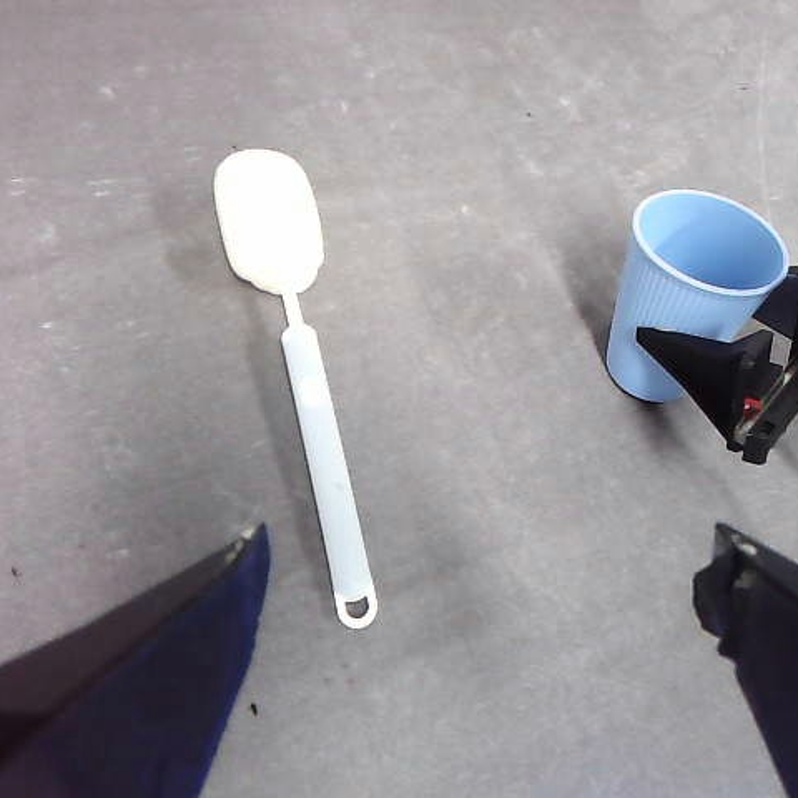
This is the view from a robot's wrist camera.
The off-center distance of the brush located at [320, 451] from the gripper centerline is 3.4 in left.
For the fingertips to be even with the brush located at [320, 451], the arm must advance 9.4 in.
